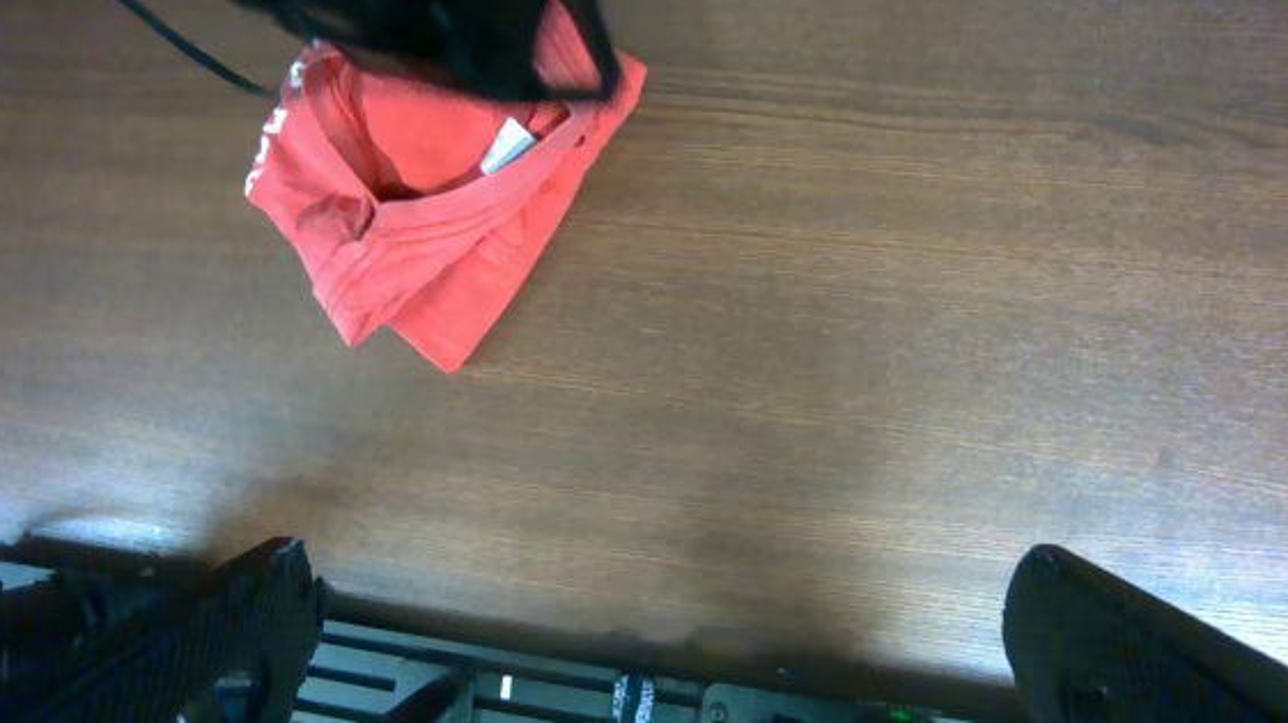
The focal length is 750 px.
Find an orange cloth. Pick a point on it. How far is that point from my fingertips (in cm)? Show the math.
Where the fingertips would meet: pixel (657, 581), depth ≈ 9.5 cm
Orange cloth: pixel (419, 232), depth ≈ 42.3 cm
Ahead = object depth − fingertip depth = 42.3 − 9.5 = 32.8 cm
Right of the fingertips ≈ -13.6 cm
Down from the fingertips ≈ -7.7 cm
Straight-line distance = √(ahead² + right² + down²) = √(32.8² + (-13.6)² + (-7.7)²) = 36.3 cm
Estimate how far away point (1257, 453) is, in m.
0.388
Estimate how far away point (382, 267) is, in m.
0.430
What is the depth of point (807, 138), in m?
0.453
